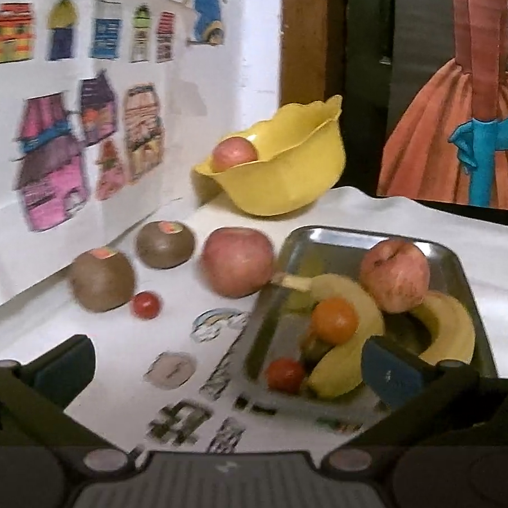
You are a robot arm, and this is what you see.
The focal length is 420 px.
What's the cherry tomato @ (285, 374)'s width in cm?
Somewhere near 2.7 centimetres.
